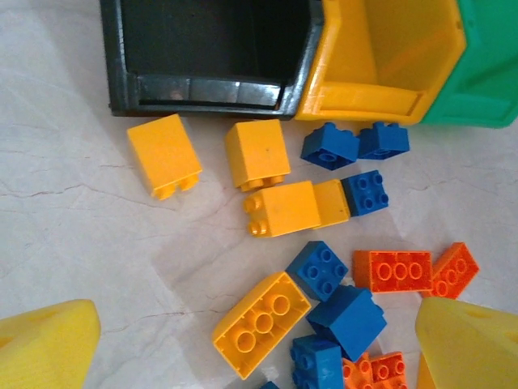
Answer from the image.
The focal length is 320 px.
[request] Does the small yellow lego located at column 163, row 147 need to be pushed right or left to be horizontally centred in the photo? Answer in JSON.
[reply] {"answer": "right"}
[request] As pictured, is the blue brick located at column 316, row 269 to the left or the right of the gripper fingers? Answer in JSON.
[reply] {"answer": "right"}
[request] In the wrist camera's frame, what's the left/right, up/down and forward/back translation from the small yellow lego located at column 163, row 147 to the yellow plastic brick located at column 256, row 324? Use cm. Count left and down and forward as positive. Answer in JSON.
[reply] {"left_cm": -5.5, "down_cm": 11.1, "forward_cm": 1.8}
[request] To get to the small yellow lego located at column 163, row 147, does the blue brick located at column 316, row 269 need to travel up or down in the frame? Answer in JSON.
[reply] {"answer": "up"}
